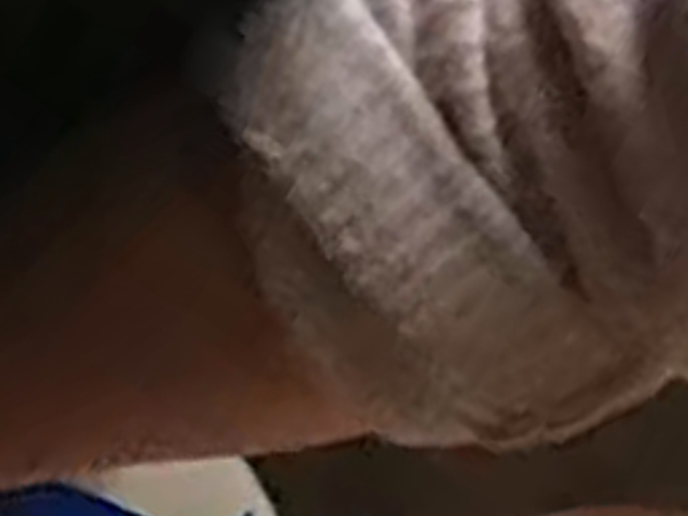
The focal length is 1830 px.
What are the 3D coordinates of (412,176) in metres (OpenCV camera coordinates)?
(0.010, -0.012, 0.280)

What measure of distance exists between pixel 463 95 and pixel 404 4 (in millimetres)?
18

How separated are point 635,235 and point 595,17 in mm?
34

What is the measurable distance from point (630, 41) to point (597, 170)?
2.1 centimetres

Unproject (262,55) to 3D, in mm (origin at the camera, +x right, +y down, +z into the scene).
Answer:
(-13, -32, 292)

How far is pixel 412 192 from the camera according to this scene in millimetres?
281

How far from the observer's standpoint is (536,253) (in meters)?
0.284

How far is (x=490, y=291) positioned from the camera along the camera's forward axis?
11.25 inches

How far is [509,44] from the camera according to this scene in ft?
0.905

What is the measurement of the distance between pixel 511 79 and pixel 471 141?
0.036ft

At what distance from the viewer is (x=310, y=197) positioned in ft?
0.929

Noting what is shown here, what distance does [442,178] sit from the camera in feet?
0.920

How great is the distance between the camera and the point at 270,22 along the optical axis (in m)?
0.292

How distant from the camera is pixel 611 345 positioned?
11.49 inches

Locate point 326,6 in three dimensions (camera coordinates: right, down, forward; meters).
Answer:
(-0.003, -0.039, 0.287)

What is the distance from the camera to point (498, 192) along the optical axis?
281 mm

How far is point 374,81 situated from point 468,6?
18 mm
